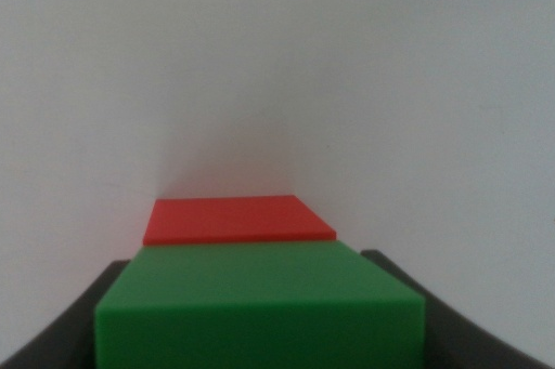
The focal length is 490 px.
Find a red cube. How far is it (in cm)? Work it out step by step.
Pixel: (237, 218)
Edge pixels: (149, 222), (319, 217)
Size in pixels = √((319 - 149)² + (222 - 217)²) = 170 px
Physical size ≈ 5.6 cm
Distance = focal length × physical size / size in pixels = 490 × 5.6 / 170 = 16.1 cm
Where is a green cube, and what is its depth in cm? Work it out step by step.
Pixel: (261, 303)
Edge pixels: (99, 305), (424, 305)
Size in pixels = 424 - 99 = 325 px
Physical size ≈ 5.7 cm
Distance = focal length × physical size / size in pixels = 490 × 5.7 / 325 = 8.6 cm
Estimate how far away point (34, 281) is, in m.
0.170
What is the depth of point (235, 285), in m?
0.099
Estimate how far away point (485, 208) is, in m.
0.183
